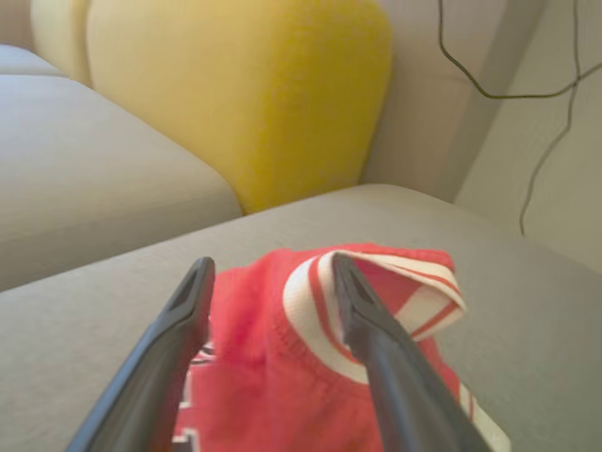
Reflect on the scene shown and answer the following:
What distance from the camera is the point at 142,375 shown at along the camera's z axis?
0.06m

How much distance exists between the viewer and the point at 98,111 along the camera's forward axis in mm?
758

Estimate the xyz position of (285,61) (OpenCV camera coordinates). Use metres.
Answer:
(-0.025, -0.267, 0.506)

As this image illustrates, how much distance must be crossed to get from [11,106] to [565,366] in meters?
1.08

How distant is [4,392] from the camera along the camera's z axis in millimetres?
149

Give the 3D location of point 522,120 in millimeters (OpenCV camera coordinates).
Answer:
(502, -240, 737)

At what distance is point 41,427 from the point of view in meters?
0.14

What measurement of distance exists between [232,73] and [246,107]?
7.3 cm

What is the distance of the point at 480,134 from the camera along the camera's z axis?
74.2 cm

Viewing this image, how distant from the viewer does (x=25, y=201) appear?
0.36 meters

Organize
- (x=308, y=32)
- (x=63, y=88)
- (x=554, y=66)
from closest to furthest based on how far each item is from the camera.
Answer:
1. (x=308, y=32)
2. (x=554, y=66)
3. (x=63, y=88)

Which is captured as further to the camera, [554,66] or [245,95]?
[554,66]

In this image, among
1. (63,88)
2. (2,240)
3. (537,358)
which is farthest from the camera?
(63,88)

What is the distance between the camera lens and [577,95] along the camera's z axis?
2.185 feet

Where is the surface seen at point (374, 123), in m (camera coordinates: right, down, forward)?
(0.158, -0.221, 0.689)

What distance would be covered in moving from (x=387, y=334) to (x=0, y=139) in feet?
2.37

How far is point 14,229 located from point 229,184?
37.1 centimetres

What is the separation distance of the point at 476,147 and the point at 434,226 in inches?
16.43

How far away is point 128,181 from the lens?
1.519 feet

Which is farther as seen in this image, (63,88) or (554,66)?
(63,88)

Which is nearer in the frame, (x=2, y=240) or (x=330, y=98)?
(x=2, y=240)

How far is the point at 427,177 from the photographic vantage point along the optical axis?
686 millimetres

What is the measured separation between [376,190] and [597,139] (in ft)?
1.58
